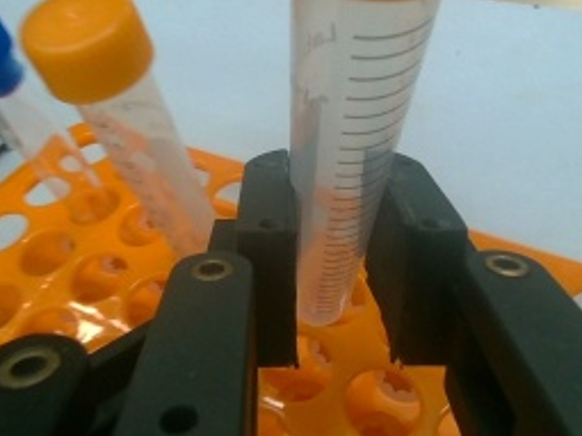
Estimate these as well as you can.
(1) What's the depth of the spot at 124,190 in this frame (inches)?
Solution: 6.9
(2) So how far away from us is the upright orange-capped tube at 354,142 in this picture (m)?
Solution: 0.062
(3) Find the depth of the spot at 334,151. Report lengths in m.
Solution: 0.063
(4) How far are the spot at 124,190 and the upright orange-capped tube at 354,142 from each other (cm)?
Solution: 13.1
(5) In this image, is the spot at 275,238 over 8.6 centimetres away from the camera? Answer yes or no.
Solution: No
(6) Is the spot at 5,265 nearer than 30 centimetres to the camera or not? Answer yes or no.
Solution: Yes
